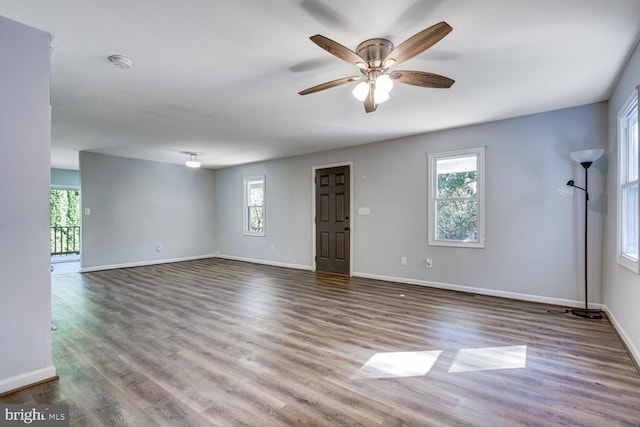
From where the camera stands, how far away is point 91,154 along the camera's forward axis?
642 centimetres

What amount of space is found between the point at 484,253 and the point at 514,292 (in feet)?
2.02

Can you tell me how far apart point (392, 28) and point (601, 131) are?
10.5 ft

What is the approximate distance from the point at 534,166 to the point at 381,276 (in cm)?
282

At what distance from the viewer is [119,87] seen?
3213 mm

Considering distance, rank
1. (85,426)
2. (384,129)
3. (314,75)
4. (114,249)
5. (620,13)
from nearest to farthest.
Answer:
(85,426) < (620,13) < (314,75) < (384,129) < (114,249)

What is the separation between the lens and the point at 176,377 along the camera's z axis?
2.23 m

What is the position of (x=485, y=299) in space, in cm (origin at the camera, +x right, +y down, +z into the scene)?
(223, 116, 424)

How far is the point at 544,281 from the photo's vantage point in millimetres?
4027

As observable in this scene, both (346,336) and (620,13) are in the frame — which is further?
(346,336)

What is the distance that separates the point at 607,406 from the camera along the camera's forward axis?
1893mm

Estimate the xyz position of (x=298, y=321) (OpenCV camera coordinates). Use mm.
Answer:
(-232, 1166, 3398)

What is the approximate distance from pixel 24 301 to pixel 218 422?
157 centimetres

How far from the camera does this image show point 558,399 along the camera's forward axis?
1.96m

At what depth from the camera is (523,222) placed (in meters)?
4.16

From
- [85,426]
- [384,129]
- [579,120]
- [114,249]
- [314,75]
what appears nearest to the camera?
[85,426]

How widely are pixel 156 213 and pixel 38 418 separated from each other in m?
6.24

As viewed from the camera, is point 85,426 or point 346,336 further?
point 346,336

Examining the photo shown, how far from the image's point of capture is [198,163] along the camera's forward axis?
6.78 meters

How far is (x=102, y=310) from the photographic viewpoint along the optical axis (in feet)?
12.4

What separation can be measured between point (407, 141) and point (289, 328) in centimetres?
361

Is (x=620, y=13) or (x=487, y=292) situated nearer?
(x=620, y=13)

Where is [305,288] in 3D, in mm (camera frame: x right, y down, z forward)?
(-228, 1180, 4953)
